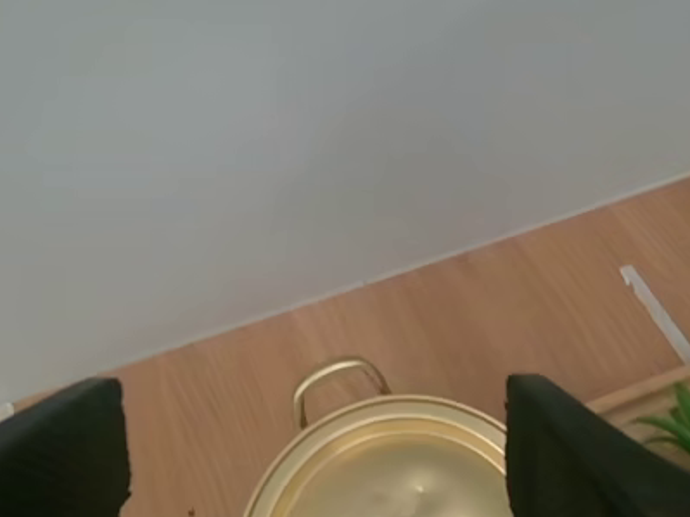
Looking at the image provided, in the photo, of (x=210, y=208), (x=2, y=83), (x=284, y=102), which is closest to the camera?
(x=2, y=83)

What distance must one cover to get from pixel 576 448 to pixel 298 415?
0.995 feet

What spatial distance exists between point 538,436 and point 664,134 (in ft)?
1.496

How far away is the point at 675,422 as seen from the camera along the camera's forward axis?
1.267 feet

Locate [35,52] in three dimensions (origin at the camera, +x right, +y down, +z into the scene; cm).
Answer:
(-12.3, -8.2, 27.2)

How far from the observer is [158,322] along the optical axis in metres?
0.460

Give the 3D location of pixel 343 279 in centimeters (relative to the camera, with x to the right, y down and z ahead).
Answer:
(-0.1, 1.5, 49.6)

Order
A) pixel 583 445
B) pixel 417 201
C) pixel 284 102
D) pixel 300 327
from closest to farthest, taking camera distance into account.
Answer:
1. pixel 583 445
2. pixel 284 102
3. pixel 417 201
4. pixel 300 327

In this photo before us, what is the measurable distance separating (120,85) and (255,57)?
0.060 m

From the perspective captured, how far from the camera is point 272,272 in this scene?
45.9cm

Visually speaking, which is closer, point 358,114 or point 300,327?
point 358,114

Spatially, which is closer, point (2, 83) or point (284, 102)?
point (2, 83)

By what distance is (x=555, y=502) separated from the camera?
8.9 cm

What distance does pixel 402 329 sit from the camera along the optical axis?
1.597 feet

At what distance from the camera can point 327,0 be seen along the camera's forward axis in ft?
0.966

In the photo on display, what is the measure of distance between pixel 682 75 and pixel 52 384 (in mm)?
477

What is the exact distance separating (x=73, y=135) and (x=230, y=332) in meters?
0.220

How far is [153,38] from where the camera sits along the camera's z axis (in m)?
0.284

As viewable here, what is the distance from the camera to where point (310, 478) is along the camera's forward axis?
0.362m

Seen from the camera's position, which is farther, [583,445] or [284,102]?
[284,102]

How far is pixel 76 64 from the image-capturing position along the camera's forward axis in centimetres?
28.2

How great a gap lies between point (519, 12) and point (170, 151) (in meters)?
0.191

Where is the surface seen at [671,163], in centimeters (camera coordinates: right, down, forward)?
(26.1, -7.6, 52.0)
